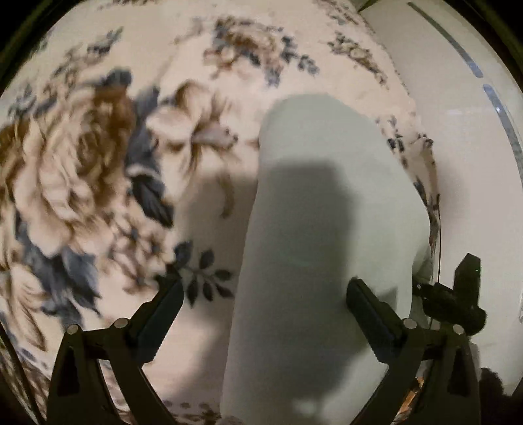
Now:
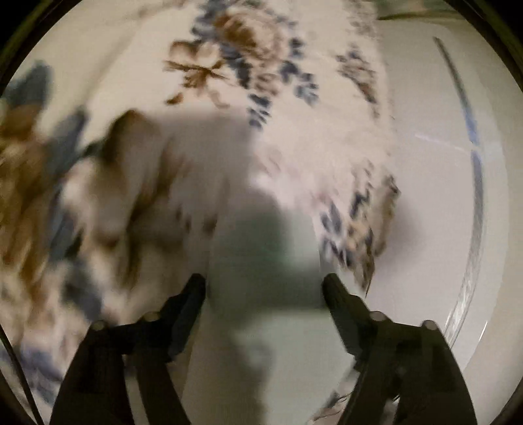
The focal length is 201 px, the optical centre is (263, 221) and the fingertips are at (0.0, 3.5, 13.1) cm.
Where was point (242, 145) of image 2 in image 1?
[266, 95]
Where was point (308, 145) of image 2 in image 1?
[320, 97]
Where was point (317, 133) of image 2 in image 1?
[326, 90]
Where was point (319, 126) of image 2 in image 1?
[325, 86]
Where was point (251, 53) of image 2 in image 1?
[256, 49]
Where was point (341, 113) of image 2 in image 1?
[344, 79]
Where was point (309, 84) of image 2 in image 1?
[307, 61]
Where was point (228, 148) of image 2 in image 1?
[256, 97]
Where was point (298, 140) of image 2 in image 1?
[309, 93]
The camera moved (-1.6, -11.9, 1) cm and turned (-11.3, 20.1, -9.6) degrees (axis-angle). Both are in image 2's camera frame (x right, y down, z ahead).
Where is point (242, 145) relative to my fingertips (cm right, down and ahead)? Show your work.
Same point in image 1: (266, 95)
Lens distortion: too large to triangulate
Depth by eye ≈ 14.5 cm
Right of the camera ≈ -1.6 cm
Down from the camera ≈ -5.8 cm
Offset = (right, down, depth) - fingertips = (-1.6, -5.8, 14.5) - (0.0, 3.5, 13.1) = (-1.6, -9.3, 1.4) cm
Between the fingers? no
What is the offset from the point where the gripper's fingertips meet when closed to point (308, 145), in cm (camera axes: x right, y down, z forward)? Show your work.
Same point in image 1: (320, 97)
Lens distortion: too large to triangulate
Depth by eye ≈ 19.3 cm
Right of the camera ≈ 4.7 cm
Down from the camera ≈ -7.8 cm
Offset = (right, down, depth) - fingertips = (4.7, -7.8, 19.3) - (0.0, 3.5, 13.1) = (4.7, -11.3, 6.2) cm
Between the fingers? no
